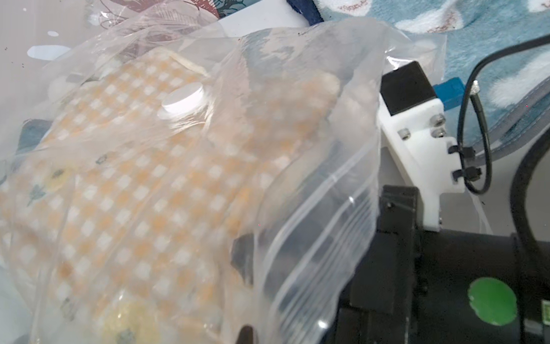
### Is pixel (18, 59) out past 260 millimeters from the camera?
(A) No (B) Yes
B

### What's the camera's distance to pixel (115, 266)?
(A) 469 millimeters (B) 1441 millimeters (C) 822 millimeters (D) 268 millimeters
D

### Tell me the depth offset from pixel (191, 320) to pixel (518, 78).
(A) 116 millimeters (B) 80 millimeters (C) 39 millimeters (D) 56 millimeters
D

### depth from camera for pixel (433, 105)
(A) 450 millimeters (B) 177 millimeters (C) 717 millimeters (D) 282 millimeters
B

### I'd like to know how much farther pixel (173, 80) is than pixel (534, 322) from where the camera is.
(A) 924 millimeters (B) 255 millimeters (C) 486 millimeters
B

